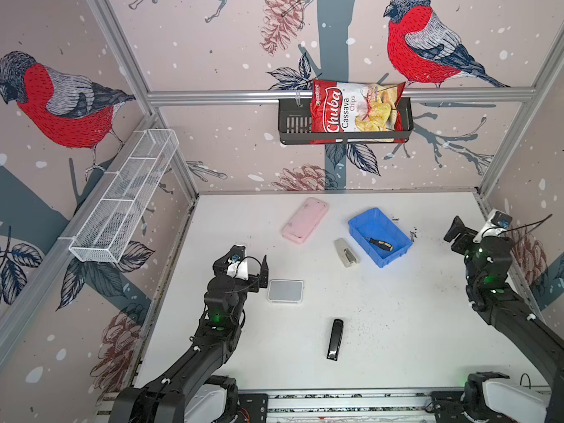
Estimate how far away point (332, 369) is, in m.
0.822
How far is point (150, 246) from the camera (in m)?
0.981
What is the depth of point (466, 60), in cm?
89.7
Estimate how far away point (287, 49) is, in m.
0.871
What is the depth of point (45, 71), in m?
0.630
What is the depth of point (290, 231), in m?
1.089
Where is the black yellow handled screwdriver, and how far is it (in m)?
(386, 246), 1.037 m
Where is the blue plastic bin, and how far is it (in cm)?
(373, 223), 112.3 cm
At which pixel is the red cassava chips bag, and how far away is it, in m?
(338, 106), 0.890 m
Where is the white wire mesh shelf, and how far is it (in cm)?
(109, 228), 72.5 cm
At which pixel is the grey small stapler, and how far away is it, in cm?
(347, 257), 100.2 cm
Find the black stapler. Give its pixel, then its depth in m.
(333, 351), 0.810 m
